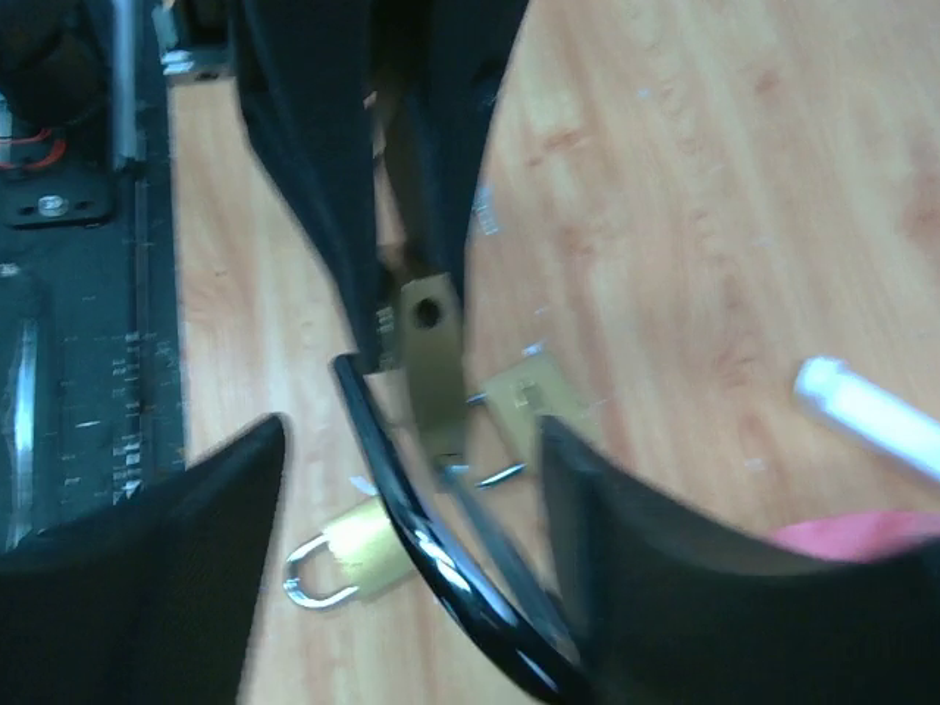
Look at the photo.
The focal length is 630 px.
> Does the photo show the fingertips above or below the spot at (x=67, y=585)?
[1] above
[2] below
1
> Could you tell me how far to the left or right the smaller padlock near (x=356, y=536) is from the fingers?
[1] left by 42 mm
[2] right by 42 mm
1
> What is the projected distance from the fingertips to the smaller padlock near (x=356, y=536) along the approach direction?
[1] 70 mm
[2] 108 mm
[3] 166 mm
1
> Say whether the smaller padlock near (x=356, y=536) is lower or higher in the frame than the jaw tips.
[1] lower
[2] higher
1
